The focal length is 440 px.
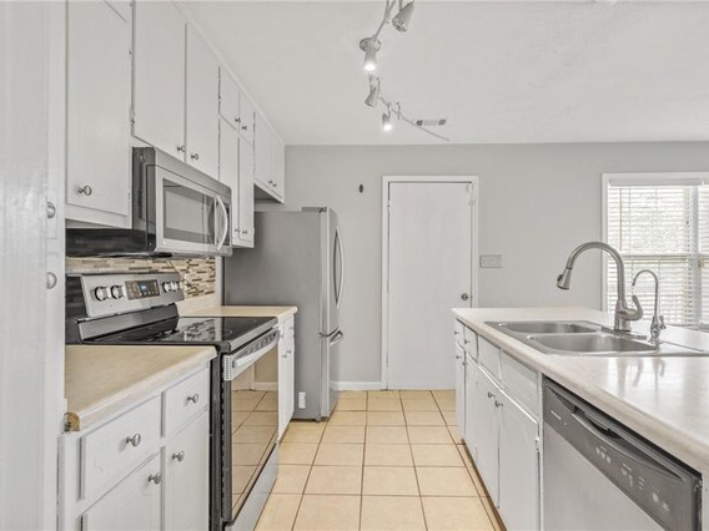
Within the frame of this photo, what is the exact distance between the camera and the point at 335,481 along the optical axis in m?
2.44

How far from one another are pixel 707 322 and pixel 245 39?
468cm

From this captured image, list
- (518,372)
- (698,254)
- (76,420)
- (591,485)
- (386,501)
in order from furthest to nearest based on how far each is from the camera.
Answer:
(698,254), (386,501), (518,372), (591,485), (76,420)

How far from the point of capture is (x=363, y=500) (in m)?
2.25

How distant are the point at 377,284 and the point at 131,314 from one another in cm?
256

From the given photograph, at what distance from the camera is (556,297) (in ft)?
13.7

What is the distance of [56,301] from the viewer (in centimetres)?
72

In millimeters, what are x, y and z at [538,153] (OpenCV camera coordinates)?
(1782, -1080, 4210)

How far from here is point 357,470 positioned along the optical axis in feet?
8.45

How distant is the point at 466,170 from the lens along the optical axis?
13.9ft

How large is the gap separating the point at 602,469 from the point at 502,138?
11.6ft

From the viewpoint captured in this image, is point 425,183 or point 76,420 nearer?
point 76,420

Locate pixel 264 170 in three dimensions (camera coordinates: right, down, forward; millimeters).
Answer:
(-710, -751, 3472)

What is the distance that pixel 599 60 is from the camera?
249 cm

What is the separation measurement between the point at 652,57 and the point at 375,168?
2.35 m

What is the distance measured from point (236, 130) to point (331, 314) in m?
1.53

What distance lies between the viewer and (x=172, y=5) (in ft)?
6.26

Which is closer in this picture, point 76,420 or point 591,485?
point 76,420

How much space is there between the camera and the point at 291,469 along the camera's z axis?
2.60m

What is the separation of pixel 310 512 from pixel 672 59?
315cm

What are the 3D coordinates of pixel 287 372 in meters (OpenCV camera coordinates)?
(-0.46, 0.74, 3.04)

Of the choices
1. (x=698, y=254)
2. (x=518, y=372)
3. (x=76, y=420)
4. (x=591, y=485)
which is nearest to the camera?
(x=76, y=420)

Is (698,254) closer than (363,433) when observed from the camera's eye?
No
